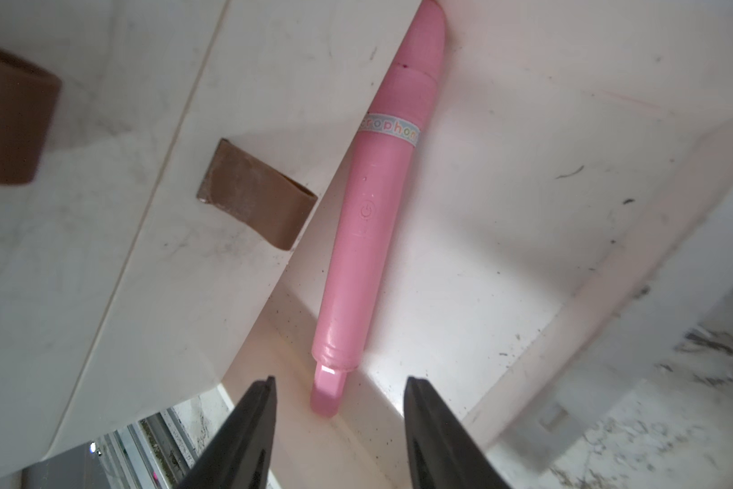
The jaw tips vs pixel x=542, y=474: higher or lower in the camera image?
higher
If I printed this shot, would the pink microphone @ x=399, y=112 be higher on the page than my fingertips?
yes
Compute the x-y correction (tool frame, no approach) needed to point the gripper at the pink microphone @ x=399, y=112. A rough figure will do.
0.04 meters to the right / 0.07 meters up
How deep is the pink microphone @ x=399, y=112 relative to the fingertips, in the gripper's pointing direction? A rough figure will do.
about 0.11 meters
